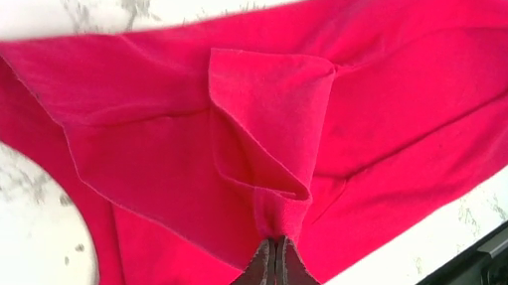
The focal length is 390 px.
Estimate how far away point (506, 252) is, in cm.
53.5
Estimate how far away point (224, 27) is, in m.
0.300
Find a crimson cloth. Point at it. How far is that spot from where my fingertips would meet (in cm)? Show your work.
Where the fingertips would meet: at (275, 246), depth ≈ 14.9 cm
Crimson cloth: at (218, 143), depth ≈ 27.0 cm
Forward = object depth - fingertip depth = 27.0 - 14.9 = 12.1 cm
Right of the fingertips ≈ -4.1 cm
Down from the fingertips ≈ -5.6 cm
Straight-line distance = sqrt(forward^2 + right^2 + down^2) = sqrt(12.1^2 + (-4.1)^2 + (-5.6)^2) = 13.9 cm
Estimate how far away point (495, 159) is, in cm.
49.8
